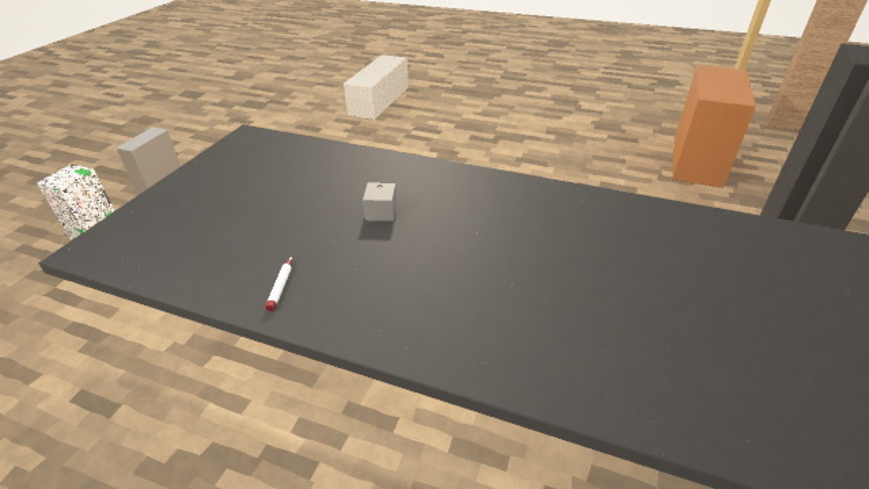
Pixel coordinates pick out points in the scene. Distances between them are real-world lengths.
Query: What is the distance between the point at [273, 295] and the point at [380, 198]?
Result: Around 29 centimeters.
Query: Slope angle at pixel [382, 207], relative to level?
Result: Around 88 deg.
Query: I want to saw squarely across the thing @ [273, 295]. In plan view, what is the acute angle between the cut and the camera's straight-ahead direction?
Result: Around 87 deg.
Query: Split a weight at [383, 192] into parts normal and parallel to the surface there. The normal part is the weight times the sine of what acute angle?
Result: Around 89 deg.
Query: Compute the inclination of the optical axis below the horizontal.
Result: Around 39 deg.
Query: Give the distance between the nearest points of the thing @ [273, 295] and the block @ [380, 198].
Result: Around 18 centimeters.
